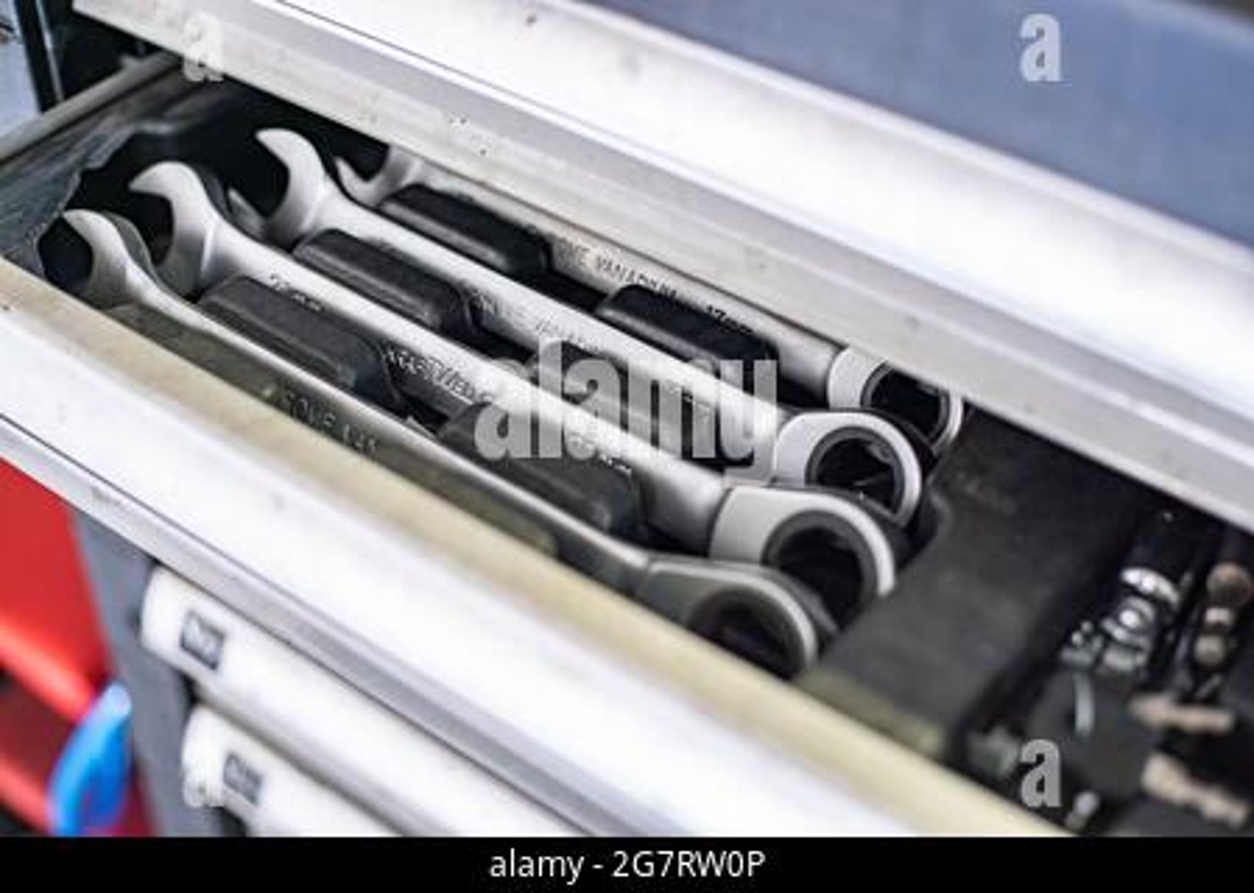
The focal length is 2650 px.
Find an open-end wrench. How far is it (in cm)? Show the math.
Position in the image: (403, 447)
Edge pixels: (68, 219), (816, 654)
Size in pixels = sqrt((816 - 68)**2 + (654 - 219)**2) = 865 px
Actual size ~ 21.5 cm
Depth = focal length * actual size / size in pixels = 2650 * 21.5 / 865 = 65.9 cm
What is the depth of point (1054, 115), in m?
0.610
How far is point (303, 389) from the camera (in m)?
0.706
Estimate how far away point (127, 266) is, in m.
0.747
